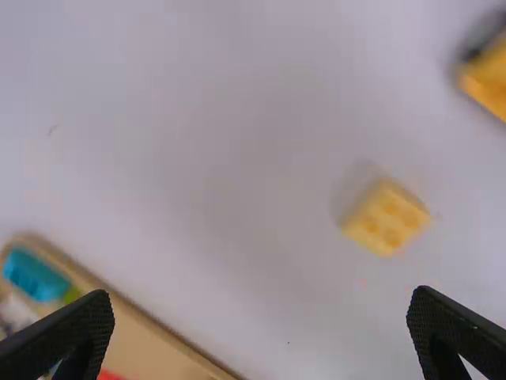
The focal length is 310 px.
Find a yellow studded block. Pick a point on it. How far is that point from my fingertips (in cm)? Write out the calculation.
Where the fingertips would meet: pixel (261, 305), depth ≈ 9.5 cm
Yellow studded block: pixel (389, 217), depth ≈ 18.4 cm
Forward = object depth - fingertip depth = 18.4 - 9.5 = 8.9 cm
Right of the fingertips ≈ 7.7 cm
Down from the fingertips ≈ -2.0 cm
Straight-line distance = √(forward² + right² + down²) = √(8.9² + 7.7² + (-2.0)²) = 11.9 cm
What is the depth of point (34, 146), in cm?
24.9
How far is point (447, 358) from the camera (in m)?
0.081
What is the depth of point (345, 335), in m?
0.259
